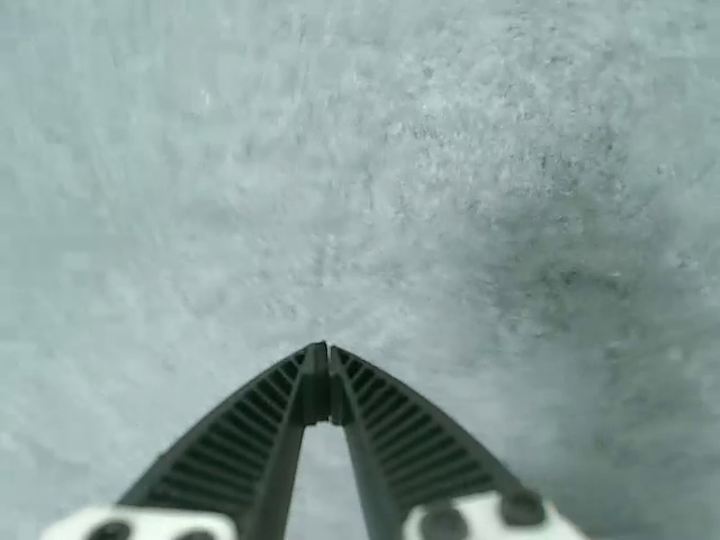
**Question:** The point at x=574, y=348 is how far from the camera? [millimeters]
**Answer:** The depth is 267 mm.

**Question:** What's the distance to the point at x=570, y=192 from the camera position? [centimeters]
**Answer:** Close to 28 cm.

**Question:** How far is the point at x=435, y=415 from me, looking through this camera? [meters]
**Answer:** It's 0.10 m away.

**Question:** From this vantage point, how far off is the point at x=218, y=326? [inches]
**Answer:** 11 in, roughly.

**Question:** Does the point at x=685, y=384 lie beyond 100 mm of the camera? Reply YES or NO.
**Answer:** YES

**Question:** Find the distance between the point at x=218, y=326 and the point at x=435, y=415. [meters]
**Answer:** 0.21 m

